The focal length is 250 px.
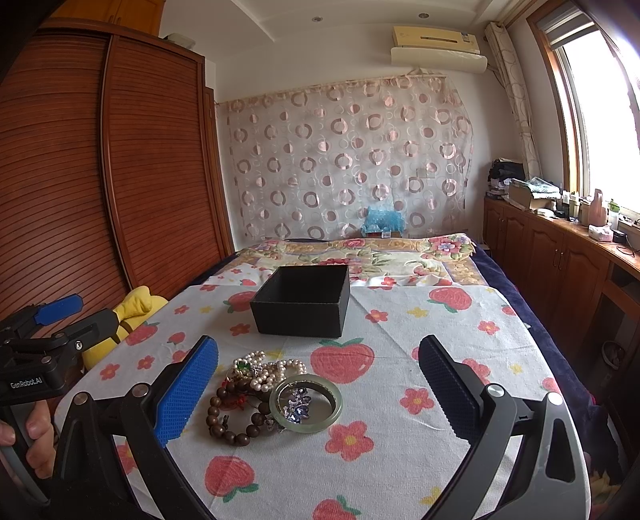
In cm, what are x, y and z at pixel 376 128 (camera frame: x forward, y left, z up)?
(181.0, -49.1, 119.7)

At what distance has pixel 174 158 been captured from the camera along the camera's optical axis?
1.00 metres

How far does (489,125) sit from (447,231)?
3.665 feet

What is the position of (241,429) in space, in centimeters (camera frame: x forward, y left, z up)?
(20.3, 7.8, -16.1)

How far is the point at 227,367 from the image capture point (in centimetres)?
29.2

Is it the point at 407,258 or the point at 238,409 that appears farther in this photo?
the point at 407,258

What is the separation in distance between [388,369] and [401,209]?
201.0 cm

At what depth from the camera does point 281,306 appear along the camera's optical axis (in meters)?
0.32

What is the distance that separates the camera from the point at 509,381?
0.20m

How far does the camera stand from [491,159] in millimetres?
1644

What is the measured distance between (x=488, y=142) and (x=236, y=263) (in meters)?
2.27

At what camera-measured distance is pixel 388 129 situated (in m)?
1.79

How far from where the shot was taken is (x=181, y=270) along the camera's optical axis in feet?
3.61

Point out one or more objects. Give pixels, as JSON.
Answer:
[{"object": "pearl strand", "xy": [276, 370]}, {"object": "pale green bangle", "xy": [306, 402]}, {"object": "open black box", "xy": [303, 300]}, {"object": "brown bead bracelet", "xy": [228, 416]}]

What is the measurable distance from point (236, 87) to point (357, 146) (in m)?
1.39

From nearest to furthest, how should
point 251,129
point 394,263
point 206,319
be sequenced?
point 206,319 → point 394,263 → point 251,129

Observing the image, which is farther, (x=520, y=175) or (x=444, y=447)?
(x=520, y=175)

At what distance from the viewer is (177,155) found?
1012 millimetres
